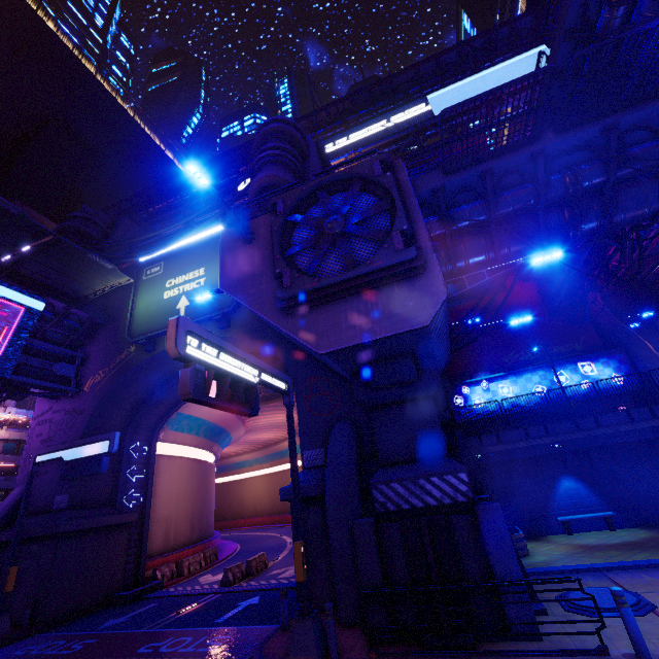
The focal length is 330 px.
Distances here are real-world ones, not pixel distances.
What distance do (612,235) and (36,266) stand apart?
3063 centimetres

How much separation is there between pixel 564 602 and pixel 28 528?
2268 cm

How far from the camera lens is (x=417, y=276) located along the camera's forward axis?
30.8 ft

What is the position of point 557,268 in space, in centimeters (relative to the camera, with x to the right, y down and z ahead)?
(1615, -434, 2333)

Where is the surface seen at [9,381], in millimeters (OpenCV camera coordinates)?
(-16799, 2732, 17312)

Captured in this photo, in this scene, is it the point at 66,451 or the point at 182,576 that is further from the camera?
the point at 182,576

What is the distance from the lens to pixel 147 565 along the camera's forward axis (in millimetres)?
20141

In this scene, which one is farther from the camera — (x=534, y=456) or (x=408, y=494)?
(x=534, y=456)

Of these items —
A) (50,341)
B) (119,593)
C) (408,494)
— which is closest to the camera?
(408,494)

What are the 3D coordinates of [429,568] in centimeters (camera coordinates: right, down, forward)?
(259, 619, 852)

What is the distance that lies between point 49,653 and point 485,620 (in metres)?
14.7

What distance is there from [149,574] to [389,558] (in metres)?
19.0

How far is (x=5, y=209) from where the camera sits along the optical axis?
1355 centimetres

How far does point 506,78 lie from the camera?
117ft

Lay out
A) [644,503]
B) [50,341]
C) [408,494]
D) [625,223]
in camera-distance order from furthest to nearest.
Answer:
1. [50,341]
2. [644,503]
3. [625,223]
4. [408,494]

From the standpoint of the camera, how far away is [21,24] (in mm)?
52844

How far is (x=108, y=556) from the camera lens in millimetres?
17719

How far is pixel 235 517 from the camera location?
2258 inches

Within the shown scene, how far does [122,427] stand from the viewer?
20625 millimetres

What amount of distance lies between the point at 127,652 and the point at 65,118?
8230 centimetres

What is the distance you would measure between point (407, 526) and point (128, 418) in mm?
19071

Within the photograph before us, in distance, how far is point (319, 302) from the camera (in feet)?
32.2

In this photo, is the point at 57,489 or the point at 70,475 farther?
the point at 57,489
